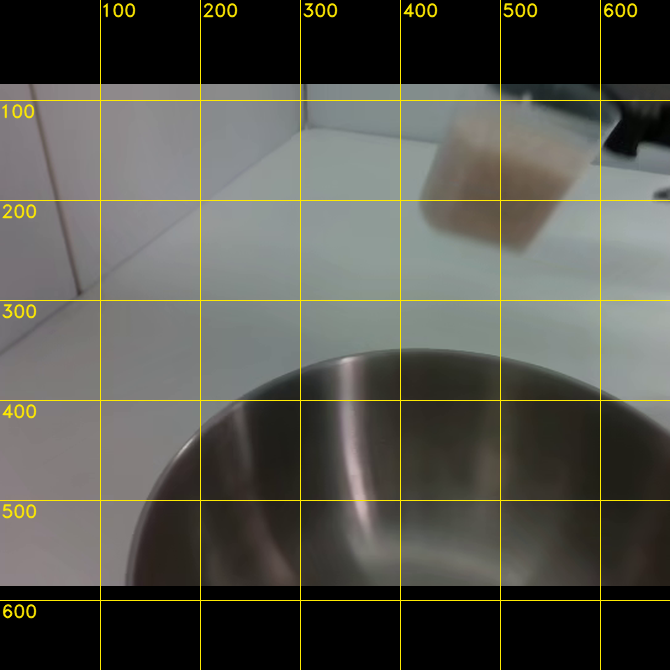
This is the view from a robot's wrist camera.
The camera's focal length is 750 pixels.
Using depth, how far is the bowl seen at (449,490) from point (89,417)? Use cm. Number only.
22.1
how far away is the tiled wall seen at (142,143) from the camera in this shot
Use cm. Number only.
59.1
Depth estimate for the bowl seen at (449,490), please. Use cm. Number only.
36.9
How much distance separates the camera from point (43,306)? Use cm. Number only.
53.4
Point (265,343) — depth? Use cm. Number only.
51.3
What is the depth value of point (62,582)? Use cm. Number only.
36.0
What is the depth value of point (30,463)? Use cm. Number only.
42.5
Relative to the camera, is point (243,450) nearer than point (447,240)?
Yes
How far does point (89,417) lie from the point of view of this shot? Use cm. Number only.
45.4
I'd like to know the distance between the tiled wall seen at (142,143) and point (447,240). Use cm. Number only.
25.8
